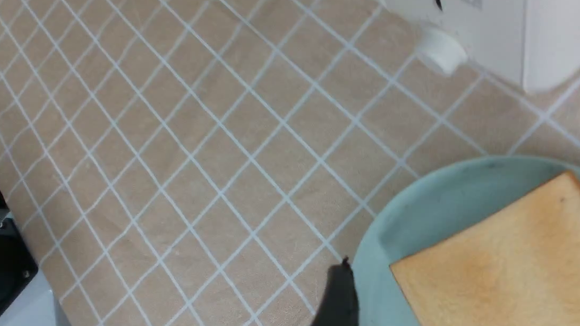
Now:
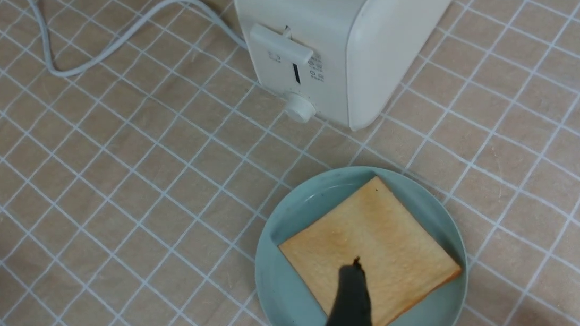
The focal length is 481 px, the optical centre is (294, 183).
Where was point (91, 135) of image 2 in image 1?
[178, 73]
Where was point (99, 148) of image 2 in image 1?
[186, 90]
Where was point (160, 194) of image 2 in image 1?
[247, 158]
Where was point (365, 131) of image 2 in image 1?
[551, 95]
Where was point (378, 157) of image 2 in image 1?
[568, 141]
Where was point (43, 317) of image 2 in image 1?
[116, 286]
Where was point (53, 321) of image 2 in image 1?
[125, 293]
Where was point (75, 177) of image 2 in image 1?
[160, 124]
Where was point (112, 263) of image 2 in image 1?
[189, 237]
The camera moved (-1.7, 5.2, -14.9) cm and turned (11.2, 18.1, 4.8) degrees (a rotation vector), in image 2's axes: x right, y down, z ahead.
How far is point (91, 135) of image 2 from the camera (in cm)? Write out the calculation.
In image 1: (178, 73)
Lens distortion: small
With the camera's turn undone = (178, 73) rotated by (-11.2, -18.1, -4.8) degrees = (-4, 179)
Parallax in x = -4 - 91 = -95 px
Pixels from centre = -4 - 294 = -298 px
Depth = (focal length * move right - pixels from centre * move ahead) / parallax = (481 * (-1.7) - (-298) * (-14.9)) / (-95) = (-817.7 - 4440.2) / (-95) = -5257.9 / (-95) = 55.3 cm
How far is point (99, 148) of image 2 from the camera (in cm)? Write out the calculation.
In image 1: (186, 90)
Lens distortion: small
With the camera's turn undone = (186, 90) rotated by (-11.2, -18.1, -4.8) degrees = (7, 197)
Parallax in x = 7 - 99 = -92 px
Pixels from centre = 7 - 294 = -287 px
Depth = (focal length * move right - pixels from centre * move ahead) / parallax = (481 * (-1.7) - (-287) * (-14.9)) / (-92) = (-817.7 - 4276.3) / (-92) = -5094 / (-92) = 55.4 cm
